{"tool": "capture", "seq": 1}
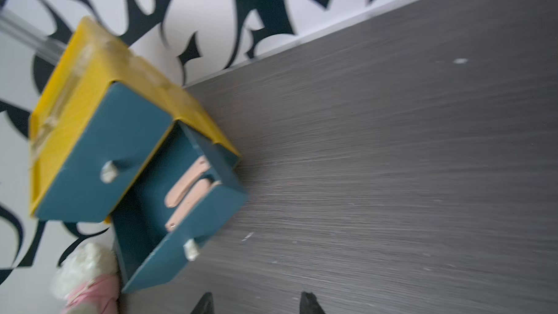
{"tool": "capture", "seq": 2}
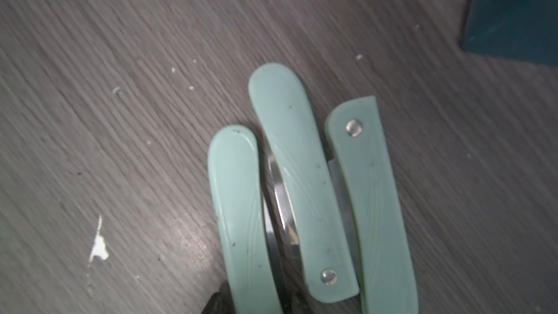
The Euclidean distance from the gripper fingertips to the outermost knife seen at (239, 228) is 3.8 cm.
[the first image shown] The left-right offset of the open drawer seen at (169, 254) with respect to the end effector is 11.4 cm to the left.
